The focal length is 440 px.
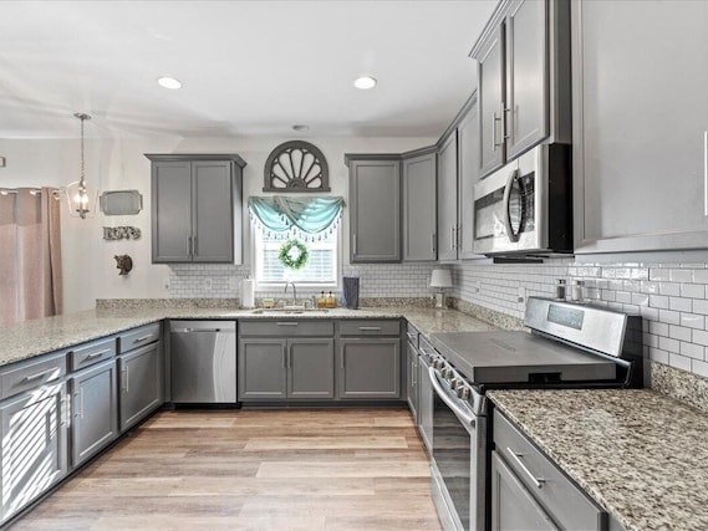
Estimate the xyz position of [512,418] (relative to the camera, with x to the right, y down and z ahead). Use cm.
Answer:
(47, 45, 130)

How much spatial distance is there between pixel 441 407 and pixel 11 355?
219 cm

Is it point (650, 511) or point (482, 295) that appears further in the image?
point (482, 295)

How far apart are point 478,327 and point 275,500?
1713 mm

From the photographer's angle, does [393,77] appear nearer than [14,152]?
Yes

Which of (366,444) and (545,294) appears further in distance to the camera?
(366,444)

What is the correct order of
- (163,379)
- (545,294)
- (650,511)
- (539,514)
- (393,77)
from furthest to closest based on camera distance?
(163,379)
(393,77)
(545,294)
(539,514)
(650,511)

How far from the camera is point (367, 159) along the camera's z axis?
426cm

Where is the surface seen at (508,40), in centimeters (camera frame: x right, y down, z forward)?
(64, -94, 183)

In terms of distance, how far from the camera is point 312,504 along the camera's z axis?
2430 millimetres

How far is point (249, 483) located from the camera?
2.66m

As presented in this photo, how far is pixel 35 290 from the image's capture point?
434 cm

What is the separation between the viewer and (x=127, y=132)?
14.3ft

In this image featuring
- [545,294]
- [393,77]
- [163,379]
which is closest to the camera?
[545,294]

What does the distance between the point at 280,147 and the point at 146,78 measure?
1610 mm

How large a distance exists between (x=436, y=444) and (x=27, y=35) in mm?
3282

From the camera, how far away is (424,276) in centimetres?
459

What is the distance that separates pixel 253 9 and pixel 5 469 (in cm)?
264

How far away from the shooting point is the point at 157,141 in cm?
456

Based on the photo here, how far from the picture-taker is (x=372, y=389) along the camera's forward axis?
3970 mm

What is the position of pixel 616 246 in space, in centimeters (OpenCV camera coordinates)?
(71, -5, 119)

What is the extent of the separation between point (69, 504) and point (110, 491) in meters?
0.21

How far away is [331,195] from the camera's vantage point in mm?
4583
